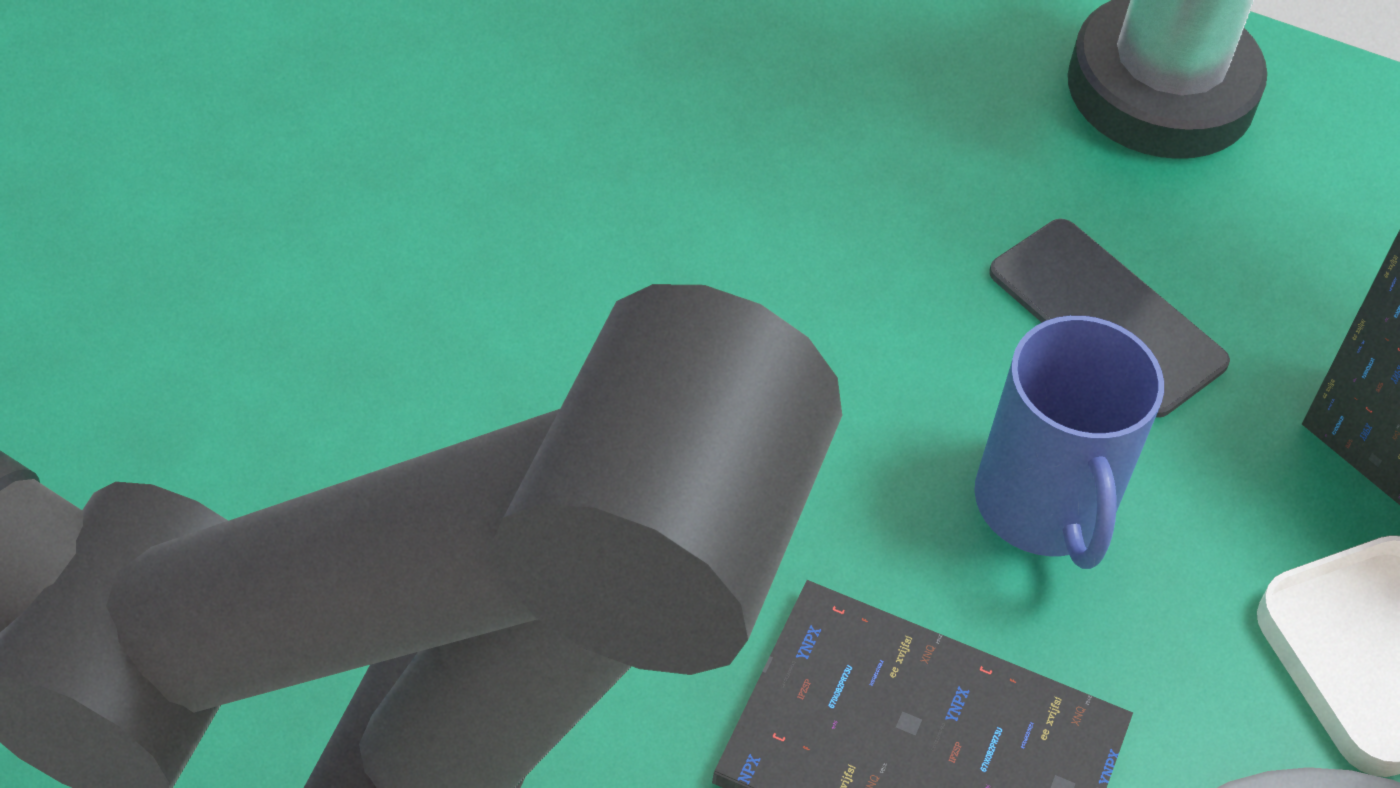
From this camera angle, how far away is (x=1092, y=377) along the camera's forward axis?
3.896 ft

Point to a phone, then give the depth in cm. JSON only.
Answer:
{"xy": [1111, 293], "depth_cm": 130.4}

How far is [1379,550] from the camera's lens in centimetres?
120.5

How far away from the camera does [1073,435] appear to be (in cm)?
110.8

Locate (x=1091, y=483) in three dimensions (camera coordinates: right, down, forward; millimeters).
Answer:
(207, 47, 1141)

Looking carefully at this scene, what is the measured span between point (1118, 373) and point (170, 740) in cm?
57.8

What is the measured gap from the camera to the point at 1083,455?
44.07 inches

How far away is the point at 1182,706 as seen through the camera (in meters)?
1.15

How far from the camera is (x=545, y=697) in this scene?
780mm

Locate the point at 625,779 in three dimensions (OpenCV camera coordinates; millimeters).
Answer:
(-38, 196, 1099)

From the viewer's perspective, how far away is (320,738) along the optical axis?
1100 millimetres

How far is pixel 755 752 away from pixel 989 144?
0.47 meters

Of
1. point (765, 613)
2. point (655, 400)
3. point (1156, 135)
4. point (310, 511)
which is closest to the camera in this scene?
point (655, 400)

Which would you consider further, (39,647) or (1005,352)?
(1005,352)

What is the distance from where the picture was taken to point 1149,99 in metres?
1.37

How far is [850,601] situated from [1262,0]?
1.44 meters

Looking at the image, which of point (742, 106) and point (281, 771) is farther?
point (742, 106)

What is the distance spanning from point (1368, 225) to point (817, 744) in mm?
528
